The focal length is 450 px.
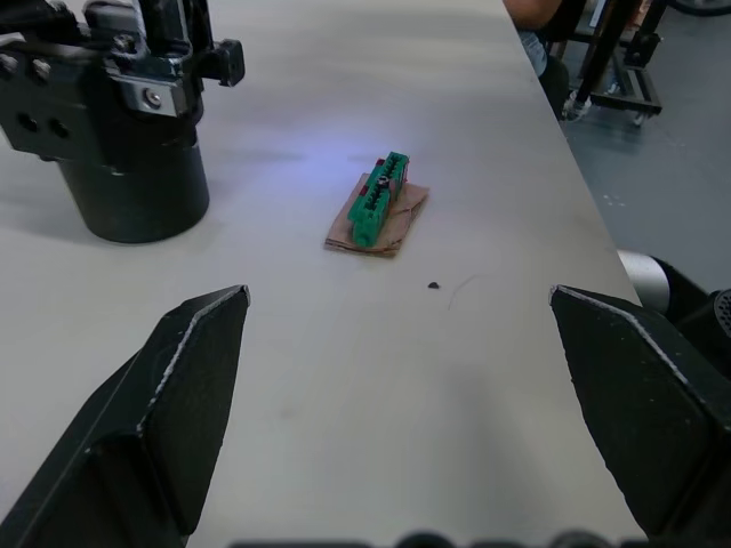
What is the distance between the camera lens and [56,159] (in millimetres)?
138

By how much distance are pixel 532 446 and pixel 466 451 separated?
0.018 m

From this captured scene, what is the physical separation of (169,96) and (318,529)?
118 mm

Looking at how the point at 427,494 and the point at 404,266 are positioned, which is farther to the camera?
the point at 404,266

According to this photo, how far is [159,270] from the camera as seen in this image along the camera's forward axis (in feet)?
0.508

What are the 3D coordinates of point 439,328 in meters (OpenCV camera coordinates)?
(0.023, 0.017, 0.143)

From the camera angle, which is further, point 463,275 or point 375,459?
point 463,275

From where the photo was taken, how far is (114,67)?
123 millimetres

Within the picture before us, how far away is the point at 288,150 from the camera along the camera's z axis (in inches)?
8.51

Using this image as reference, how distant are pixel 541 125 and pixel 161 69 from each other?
20.4 cm

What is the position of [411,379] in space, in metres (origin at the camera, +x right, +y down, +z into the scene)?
(0.013, 0.030, 0.128)

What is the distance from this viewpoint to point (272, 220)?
17.8cm

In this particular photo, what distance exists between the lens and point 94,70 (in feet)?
0.391

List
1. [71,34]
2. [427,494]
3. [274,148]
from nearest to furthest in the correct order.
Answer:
1. [427,494]
2. [71,34]
3. [274,148]

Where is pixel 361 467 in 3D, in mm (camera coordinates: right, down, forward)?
(-1, 47, 110)

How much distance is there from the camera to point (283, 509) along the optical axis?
10.2 cm

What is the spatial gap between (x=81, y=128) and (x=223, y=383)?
0.298ft

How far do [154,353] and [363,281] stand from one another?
93mm

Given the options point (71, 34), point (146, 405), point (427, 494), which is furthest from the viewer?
point (71, 34)

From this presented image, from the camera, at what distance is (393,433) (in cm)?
11.7

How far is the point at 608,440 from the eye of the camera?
78 millimetres

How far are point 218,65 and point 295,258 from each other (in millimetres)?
67

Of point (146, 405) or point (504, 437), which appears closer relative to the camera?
point (146, 405)
